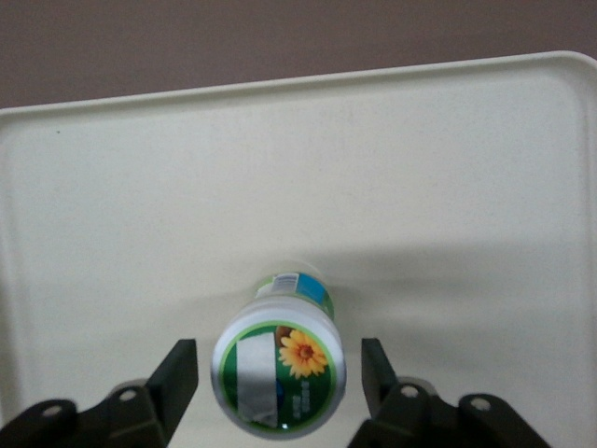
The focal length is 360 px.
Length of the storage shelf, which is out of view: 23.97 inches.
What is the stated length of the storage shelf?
The stated length of the storage shelf is 23.97 inches.
If I drew a straight line from the spot at 279,374 to the surface at 507,293, how long would it be (m)?
0.155 m
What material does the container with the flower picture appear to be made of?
The container appears to be made of plastic.
For this image, determine the depth of the spot at 279,374. In m, please.
About 0.144 m from the camera.
Say how far the cream tray at 465,188 is from the surface at 415,158. In m, please.
I'd say 0.035 m.
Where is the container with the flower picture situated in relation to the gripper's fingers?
It is between the two gripper fingers.
i need the depth for the cream tray at 465,188
In m, please.
Looks like 0.216 m.
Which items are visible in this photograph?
A tray, a labelled container, two black gripper fingers and a brownish surface
